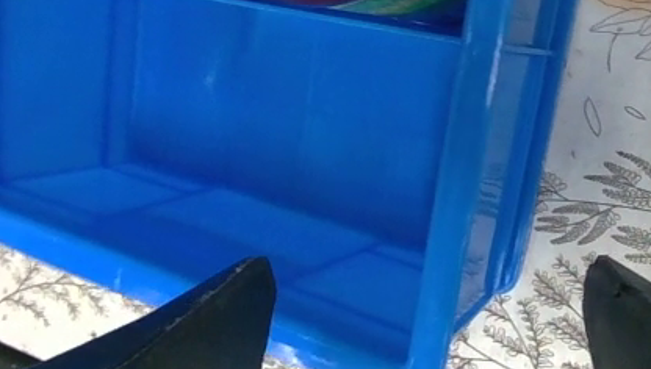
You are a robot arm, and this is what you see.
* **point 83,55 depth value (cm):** 28.8
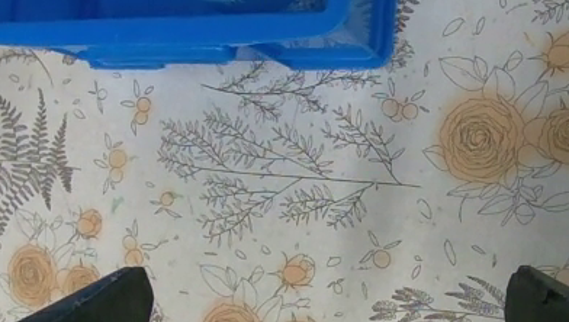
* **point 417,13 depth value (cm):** 31.8
